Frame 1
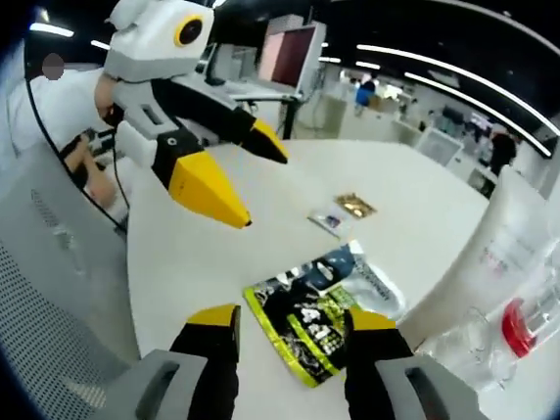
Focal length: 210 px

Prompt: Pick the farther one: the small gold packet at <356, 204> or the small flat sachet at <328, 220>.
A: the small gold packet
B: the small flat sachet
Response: A: the small gold packet

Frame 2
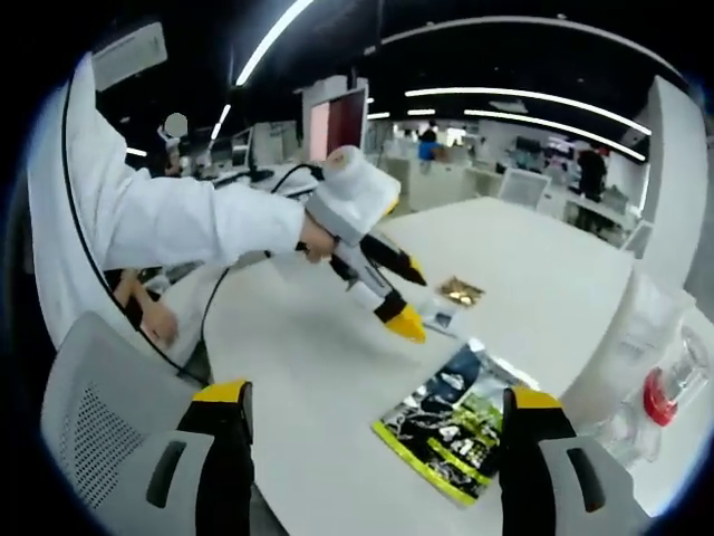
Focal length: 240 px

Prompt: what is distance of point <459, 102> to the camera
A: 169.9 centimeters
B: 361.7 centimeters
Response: B: 361.7 centimeters

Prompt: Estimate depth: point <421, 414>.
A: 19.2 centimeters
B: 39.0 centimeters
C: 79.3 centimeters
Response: A: 19.2 centimeters

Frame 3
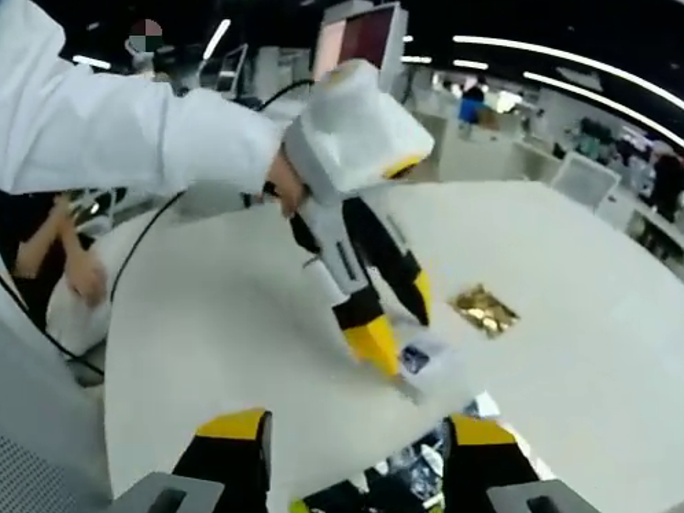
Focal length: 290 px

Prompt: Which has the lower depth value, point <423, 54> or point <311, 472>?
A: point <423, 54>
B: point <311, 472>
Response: B: point <311, 472>

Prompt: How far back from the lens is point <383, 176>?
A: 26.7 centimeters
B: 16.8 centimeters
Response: B: 16.8 centimeters

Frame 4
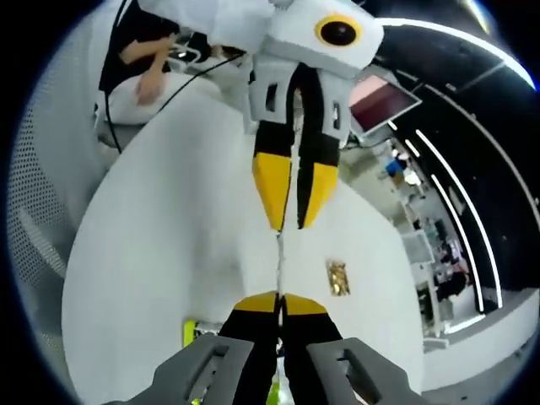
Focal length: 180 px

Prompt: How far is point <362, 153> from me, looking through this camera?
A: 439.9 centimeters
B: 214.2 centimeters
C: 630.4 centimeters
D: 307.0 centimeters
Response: D: 307.0 centimeters

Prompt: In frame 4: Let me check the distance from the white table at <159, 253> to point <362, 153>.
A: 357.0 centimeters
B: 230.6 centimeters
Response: A: 357.0 centimeters

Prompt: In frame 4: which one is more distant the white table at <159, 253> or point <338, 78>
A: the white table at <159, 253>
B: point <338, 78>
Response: A: the white table at <159, 253>

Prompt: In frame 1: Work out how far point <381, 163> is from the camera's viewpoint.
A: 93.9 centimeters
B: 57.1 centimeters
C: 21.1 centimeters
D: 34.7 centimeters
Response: B: 57.1 centimeters

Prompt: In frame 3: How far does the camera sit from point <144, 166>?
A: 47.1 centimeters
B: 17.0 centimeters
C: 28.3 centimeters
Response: B: 17.0 centimeters

